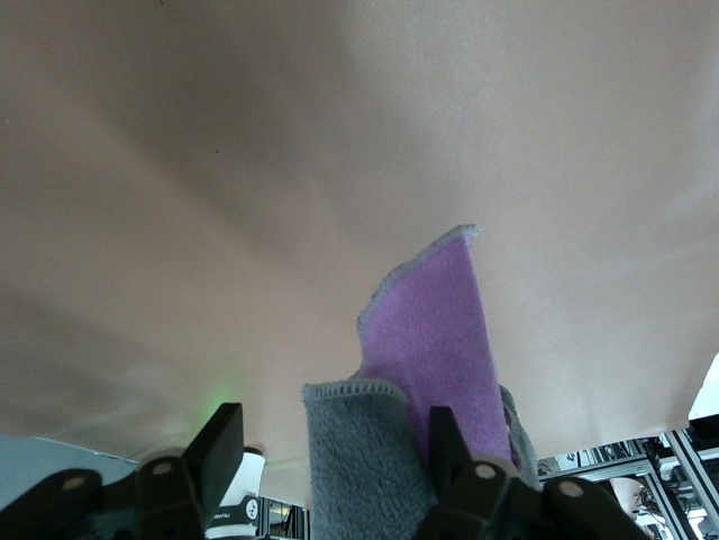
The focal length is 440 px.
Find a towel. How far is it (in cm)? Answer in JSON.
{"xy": [422, 329], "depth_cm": 16.5}
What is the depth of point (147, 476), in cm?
11.0
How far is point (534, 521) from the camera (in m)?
0.101
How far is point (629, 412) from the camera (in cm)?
104.1
